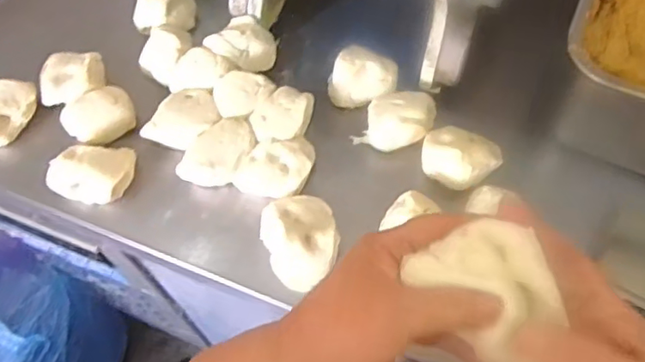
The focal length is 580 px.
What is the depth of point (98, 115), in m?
0.616
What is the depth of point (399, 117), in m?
0.615
